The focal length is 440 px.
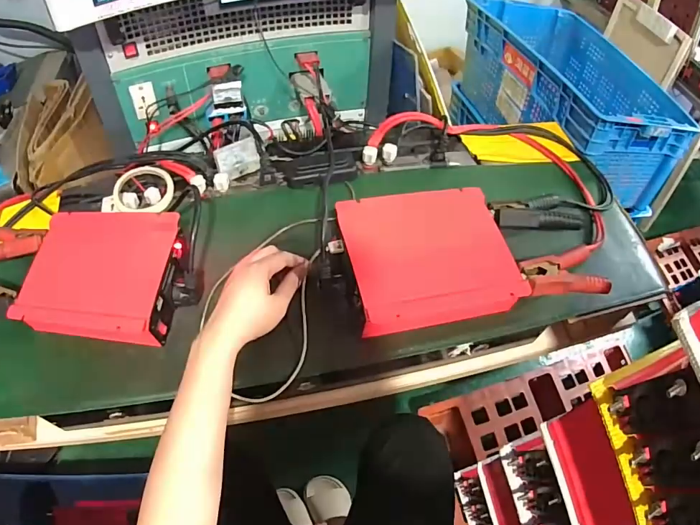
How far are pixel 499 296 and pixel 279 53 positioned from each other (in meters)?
0.568

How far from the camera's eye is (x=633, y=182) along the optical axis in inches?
35.28

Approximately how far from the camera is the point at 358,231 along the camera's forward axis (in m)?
0.519

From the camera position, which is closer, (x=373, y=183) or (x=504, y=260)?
(x=504, y=260)

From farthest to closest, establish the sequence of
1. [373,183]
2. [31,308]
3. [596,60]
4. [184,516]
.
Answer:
[596,60] > [373,183] > [31,308] > [184,516]

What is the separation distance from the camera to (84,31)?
0.565 m

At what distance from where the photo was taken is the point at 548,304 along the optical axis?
0.574 meters

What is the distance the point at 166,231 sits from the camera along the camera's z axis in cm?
50.8

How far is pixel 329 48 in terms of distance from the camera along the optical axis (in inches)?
30.02

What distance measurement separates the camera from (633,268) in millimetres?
605

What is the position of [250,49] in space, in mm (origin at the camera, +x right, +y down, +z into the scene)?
(-163, -387, 714)

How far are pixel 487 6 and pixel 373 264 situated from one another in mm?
918

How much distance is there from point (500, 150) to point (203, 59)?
55.0 centimetres

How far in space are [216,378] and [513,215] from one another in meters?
0.432

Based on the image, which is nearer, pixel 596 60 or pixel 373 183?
pixel 373 183

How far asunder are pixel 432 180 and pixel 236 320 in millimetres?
395

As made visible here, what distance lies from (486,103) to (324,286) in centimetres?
83.9

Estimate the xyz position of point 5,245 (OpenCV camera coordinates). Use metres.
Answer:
(-0.497, -0.040, 0.502)

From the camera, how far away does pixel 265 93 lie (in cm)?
81.3

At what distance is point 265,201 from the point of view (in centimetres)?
61.4

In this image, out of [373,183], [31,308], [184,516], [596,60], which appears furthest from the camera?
[596,60]

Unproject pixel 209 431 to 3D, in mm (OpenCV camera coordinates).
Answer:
(-137, 167, 399)

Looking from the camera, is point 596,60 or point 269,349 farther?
point 596,60
